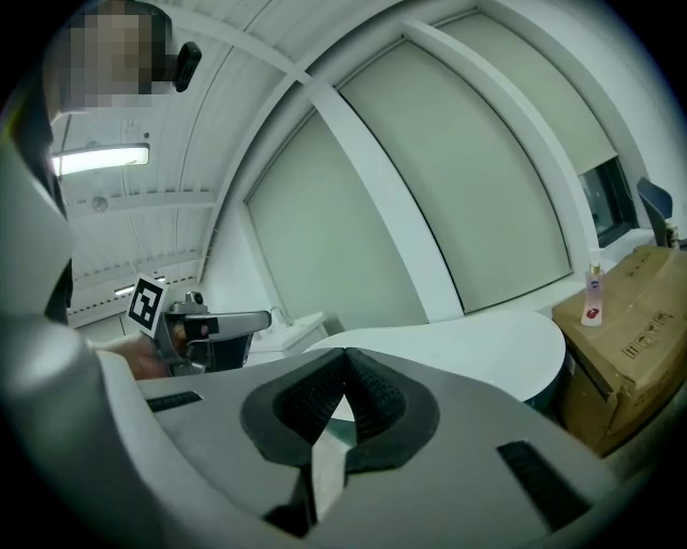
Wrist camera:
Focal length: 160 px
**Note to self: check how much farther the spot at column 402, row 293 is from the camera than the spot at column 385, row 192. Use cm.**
24.1 cm

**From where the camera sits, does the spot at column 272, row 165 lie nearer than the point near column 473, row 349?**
no

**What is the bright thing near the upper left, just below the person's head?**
A ceiling light

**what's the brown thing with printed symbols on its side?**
a cardboard box

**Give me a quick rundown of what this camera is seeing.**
It's a fisheye view over a gripper in a white room with large covered windows and a curved white table. A person whose face is pixelated is on the left, near a second handheld device. On the right there are some items, including packaging.

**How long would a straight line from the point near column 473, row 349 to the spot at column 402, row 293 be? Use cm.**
62.3 cm

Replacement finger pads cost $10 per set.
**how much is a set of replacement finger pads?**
$10

